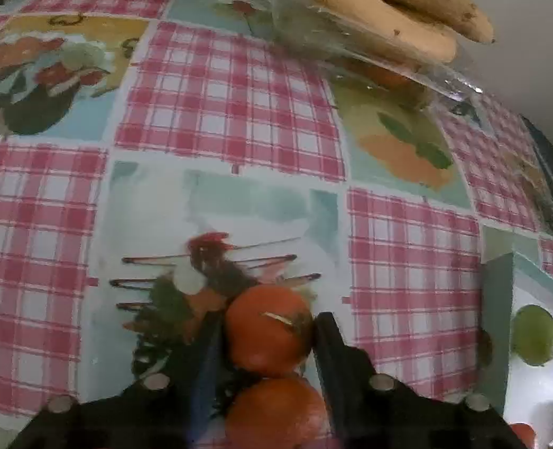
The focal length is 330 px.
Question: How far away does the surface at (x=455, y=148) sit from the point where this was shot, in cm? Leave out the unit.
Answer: 24.8

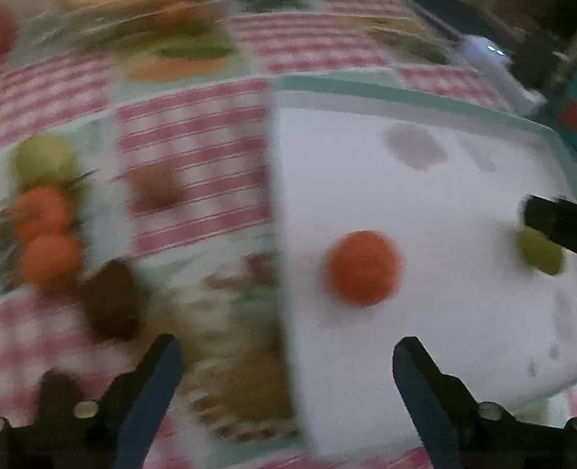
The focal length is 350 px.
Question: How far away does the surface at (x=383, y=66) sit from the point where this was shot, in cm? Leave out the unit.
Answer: 29.2

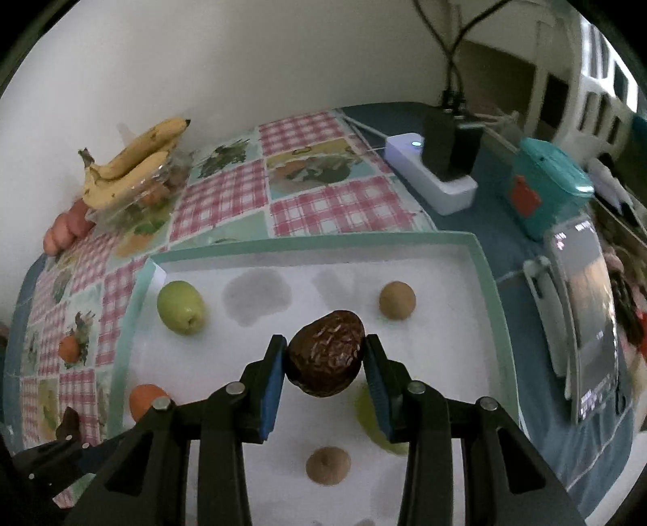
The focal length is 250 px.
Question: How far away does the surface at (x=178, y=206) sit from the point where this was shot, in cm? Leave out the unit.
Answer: 28.0

